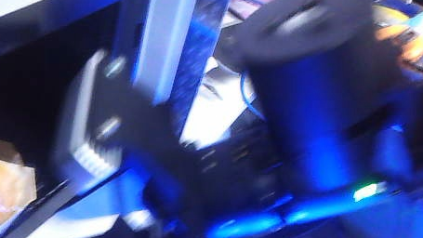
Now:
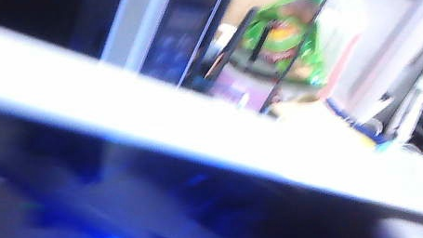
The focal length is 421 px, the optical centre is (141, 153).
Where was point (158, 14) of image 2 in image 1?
[191, 1]
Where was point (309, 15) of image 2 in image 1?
out of view
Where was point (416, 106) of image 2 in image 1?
out of view
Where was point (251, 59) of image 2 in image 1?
out of view
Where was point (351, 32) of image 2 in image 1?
out of view
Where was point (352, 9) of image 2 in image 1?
out of view
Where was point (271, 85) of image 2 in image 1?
out of view
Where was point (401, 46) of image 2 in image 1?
out of view
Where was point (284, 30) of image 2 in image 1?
out of view
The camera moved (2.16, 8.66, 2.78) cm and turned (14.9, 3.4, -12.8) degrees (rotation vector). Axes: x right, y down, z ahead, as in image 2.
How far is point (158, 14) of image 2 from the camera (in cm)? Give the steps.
Same point in image 1: (191, 1)
Lens distortion: small
Without the rotation = (191, 1) rotated by (-14.9, -3.4, 12.8) degrees = (183, 127)
Disparity in y = 127 - 14 = 113 px
Pixels from centre = 127 - 153 = -26 px
Depth = (focal length × move down - pixels from centre × move ahead) / disparity = (421 × 8.66 - (-26) × 2.78) / 113 = (3645.86 - (-72.28)) / 113 = 3718.14 / 113 = 32.9 cm
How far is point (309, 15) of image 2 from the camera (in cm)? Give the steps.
Same point in image 1: out of view, so can't triangulate
Depth by eye ≈ 88.8 cm
